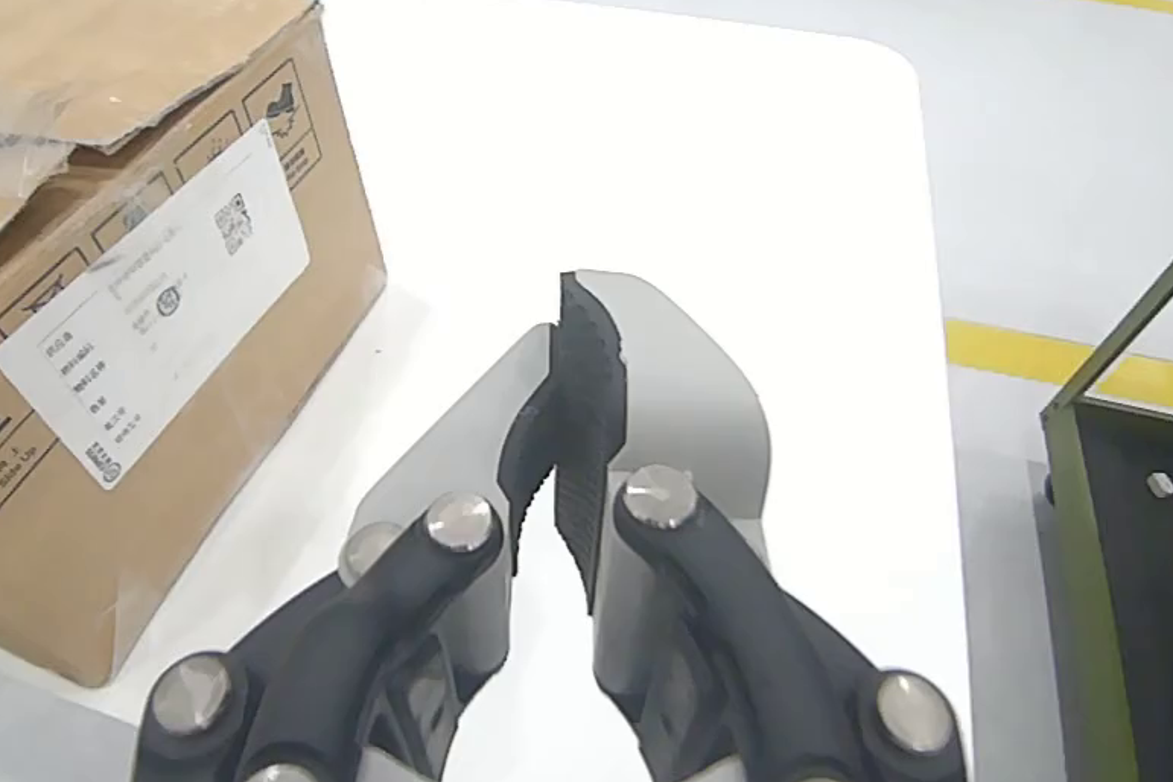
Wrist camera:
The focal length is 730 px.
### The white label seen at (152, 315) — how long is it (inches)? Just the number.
5.0

